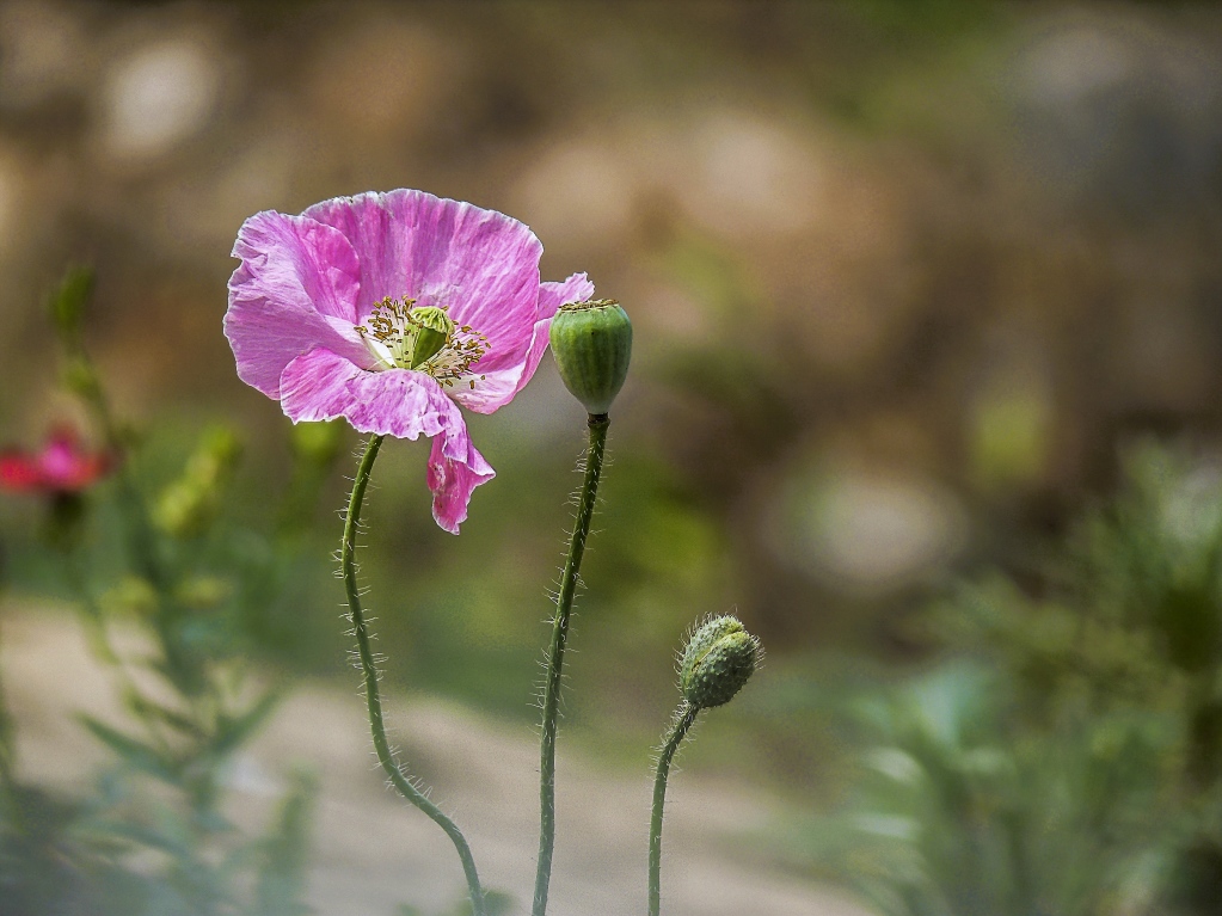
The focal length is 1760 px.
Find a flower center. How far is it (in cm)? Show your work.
Location: (423, 340)
Opposite edges: (357, 325), (479, 360)
Apparent size = √((479 − 357)² + (360 − 325)²) = 127 px
Real size ≈ 2.1 cm
Distance = focal length × real size / apparent size = 1760 × 2.1 / 127 = 29.1 cm
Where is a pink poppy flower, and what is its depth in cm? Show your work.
Location: (393, 321)
Opposite edges: (232, 277), (540, 358)
Apparent size = √((540 − 232)² + (358 − 277)²) = 318 px
Real size ≈ 5.2 cm
Distance = focal length × real size / apparent size = 1760 × 5.2 / 318 = 28.8 cm
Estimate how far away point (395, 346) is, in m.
0.291
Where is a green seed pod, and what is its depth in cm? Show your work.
Location: (591, 351)
Opposite edges: (588, 302), (597, 415)
Apparent size = √((597 − 588)² + (415 − 302)²) = 113 px
Real size ≈ 1.7 cm
Distance = focal length × real size / apparent size = 1760 × 1.7 / 113 = 26.5 cm
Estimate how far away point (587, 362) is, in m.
0.267
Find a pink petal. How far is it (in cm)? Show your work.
Location: (443, 263)
Opposite edges: (324, 202), (534, 312)
Apparent size = √((534 − 324)² + (312 − 202)²) = 237 px
Real size ≈ 3.9 cm
Distance = focal length × real size / apparent size = 1760 × 3.9 / 237 = 29.0 cm
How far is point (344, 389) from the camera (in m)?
0.273
